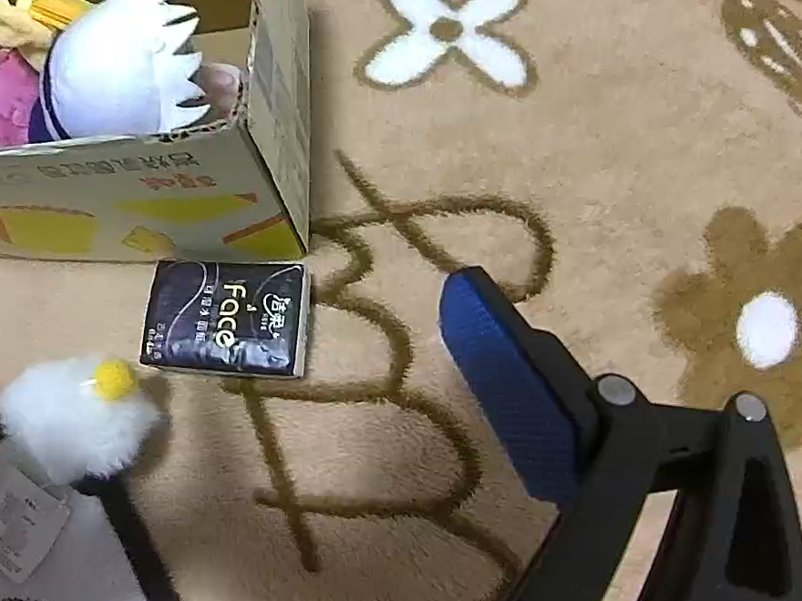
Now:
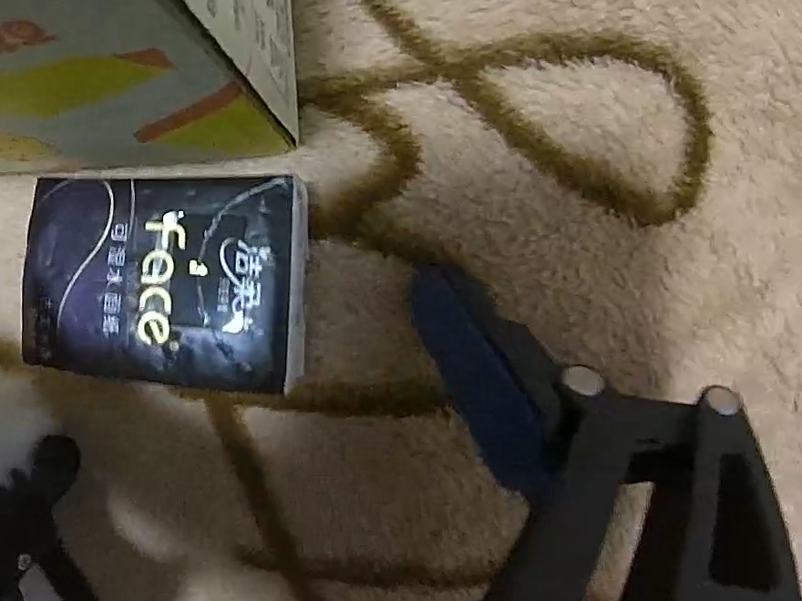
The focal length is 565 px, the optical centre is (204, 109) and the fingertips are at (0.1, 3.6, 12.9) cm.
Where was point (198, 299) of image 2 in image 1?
[251, 323]
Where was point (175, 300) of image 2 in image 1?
[238, 324]
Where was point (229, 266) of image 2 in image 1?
[268, 307]
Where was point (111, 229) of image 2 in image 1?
[204, 287]
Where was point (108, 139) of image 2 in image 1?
[206, 240]
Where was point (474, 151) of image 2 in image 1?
[403, 259]
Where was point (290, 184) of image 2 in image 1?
[302, 269]
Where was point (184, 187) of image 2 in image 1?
[244, 268]
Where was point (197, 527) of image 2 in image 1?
[229, 477]
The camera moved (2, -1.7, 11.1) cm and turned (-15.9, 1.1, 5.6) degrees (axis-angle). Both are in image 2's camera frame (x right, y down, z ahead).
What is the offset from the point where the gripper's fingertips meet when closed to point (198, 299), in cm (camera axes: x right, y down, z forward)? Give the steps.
In image 1: (251, 323)
Lens distortion: too large to triangulate
Estimated depth ≈ 11.0 cm
Right of the camera = (x - centre x) × depth / focal length = (198 - 204) × 11.0 / 565 = -0.1 cm
Down from the camera = (y - centre y) × depth / focal length = (299 - 109) × 11.0 / 565 = 3.7 cm
Offset = (right, down, depth) - fingertips = (-0.1, 3.7, 11.0) - (0.1, 3.6, 12.9) = (-0.2, 0.1, -1.9) cm
Would closing now pinch that exact spot? yes
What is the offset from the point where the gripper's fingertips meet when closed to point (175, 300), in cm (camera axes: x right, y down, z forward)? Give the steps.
In image 1: (238, 324)
Lens distortion: too large to triangulate
Estimated depth ≈ 11.1 cm
Right of the camera ≈ -0.6 cm
Down from the camera ≈ 3.9 cm
Offset = (right, down, depth) - fingertips = (-0.6, 3.9, 11.1) - (0.1, 3.6, 12.9) = (-0.7, 0.3, -1.8) cm
Would closing now pinch that exact spot? yes
